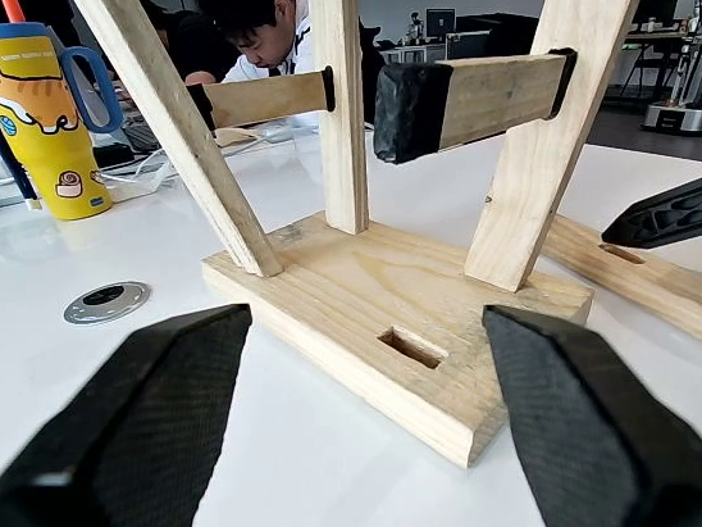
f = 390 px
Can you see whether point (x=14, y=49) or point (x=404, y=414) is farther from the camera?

point (x=14, y=49)

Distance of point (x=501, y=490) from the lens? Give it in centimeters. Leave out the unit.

14.6

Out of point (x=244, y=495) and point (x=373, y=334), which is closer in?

point (x=244, y=495)

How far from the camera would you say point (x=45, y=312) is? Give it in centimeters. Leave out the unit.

30.6

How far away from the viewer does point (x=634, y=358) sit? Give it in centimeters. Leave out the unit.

20.3

